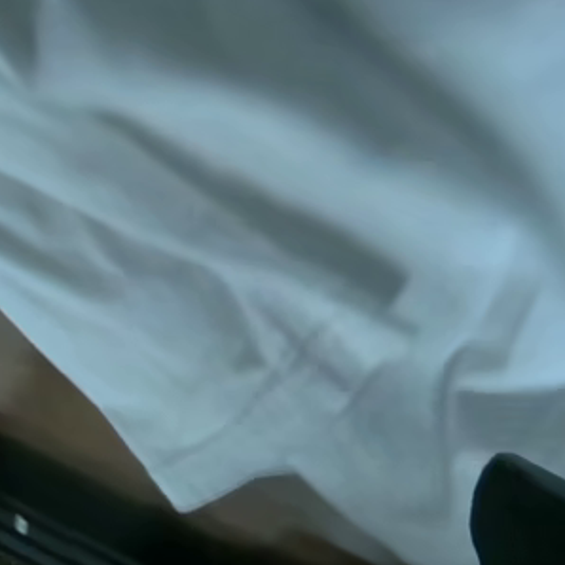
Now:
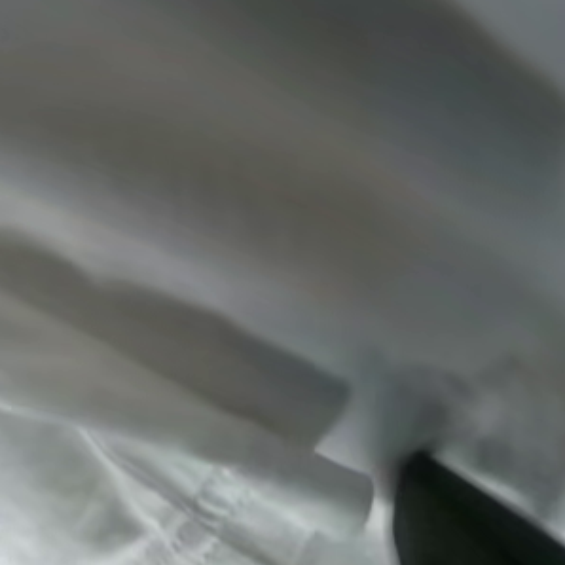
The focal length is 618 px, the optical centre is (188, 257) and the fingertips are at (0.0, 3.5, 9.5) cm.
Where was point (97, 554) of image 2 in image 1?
[234, 376]
